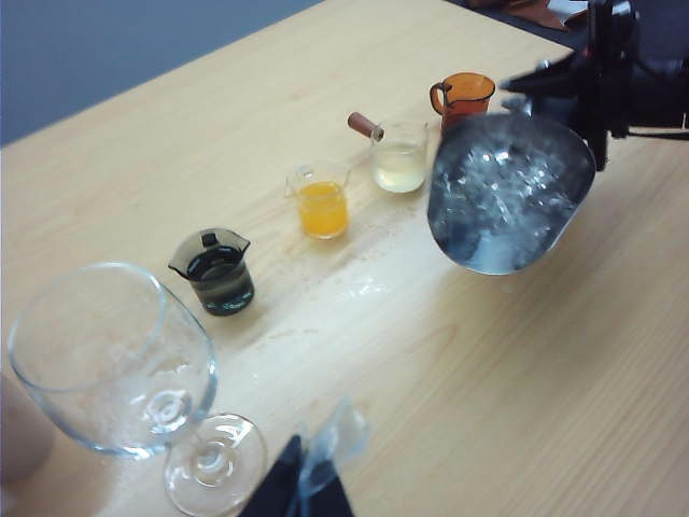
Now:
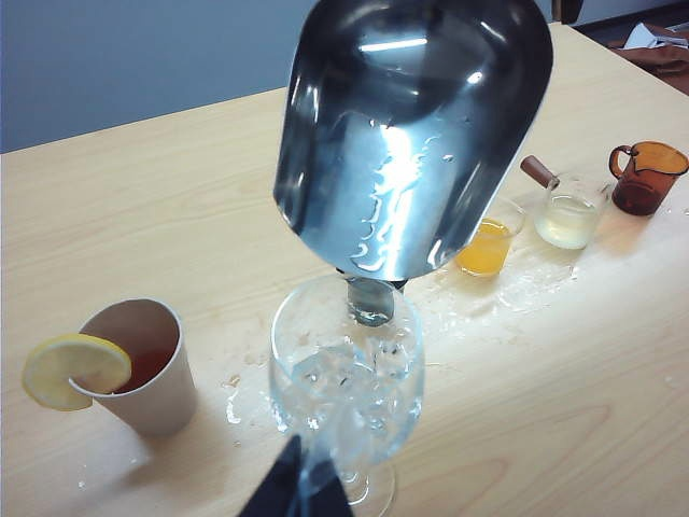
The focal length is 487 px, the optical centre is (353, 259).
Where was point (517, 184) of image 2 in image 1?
[355, 141]
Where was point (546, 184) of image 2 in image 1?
[370, 137]
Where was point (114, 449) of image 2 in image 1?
out of view
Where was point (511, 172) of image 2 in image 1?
[345, 130]
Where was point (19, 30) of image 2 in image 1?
out of view
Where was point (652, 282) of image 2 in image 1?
hidden
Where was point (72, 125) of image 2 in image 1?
out of view
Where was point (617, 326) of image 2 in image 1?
hidden
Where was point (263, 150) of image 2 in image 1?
[96, 164]
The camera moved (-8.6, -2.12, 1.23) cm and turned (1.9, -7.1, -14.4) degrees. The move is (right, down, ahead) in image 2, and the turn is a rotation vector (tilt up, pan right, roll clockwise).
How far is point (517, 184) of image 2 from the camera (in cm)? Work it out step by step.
Match in image 1: (355, 141)
Lens distortion: small
Corrected for the turn = (355, 141) rotated by (-1.9, 7.1, 14.4) degrees = (442, 168)
Parallax in x = 442 - 517 = -75 px
Pixels from centre = 442 - 353 = 89 px
Depth = (focal length * move right - pixels from centre * move ahead) / parallax = (487 * (-8.6) - 89 * 1.23) / (-75) = (-4188.2 - 109.47) / (-75) = -4297.67 / (-75) = 57.3 cm
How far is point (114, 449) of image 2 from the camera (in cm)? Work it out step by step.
Match in image 1: out of view, so can't triangulate
Depth by eye: about 37.4 cm
